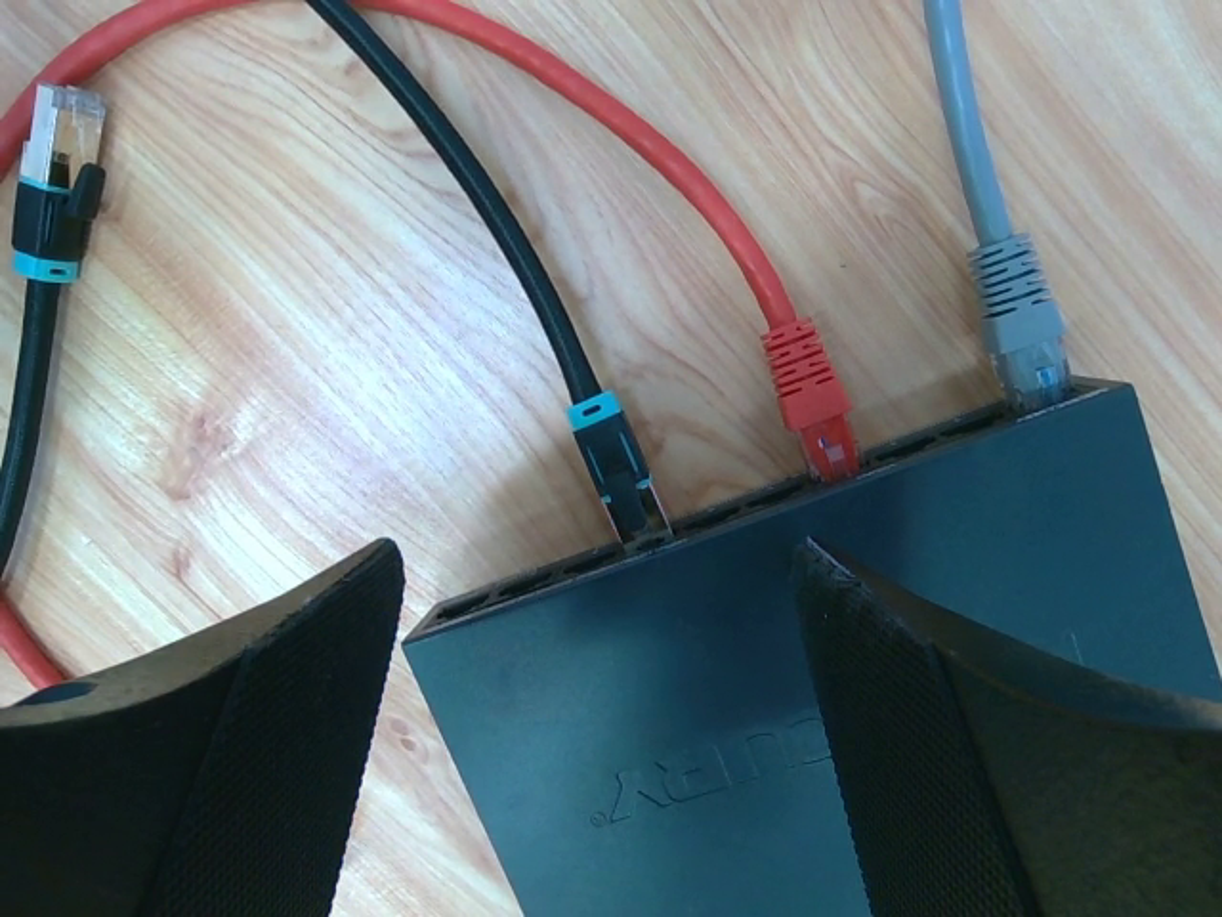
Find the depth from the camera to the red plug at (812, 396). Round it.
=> Maybe 15 centimeters.
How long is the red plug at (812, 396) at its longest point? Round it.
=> Roughly 3 centimeters.
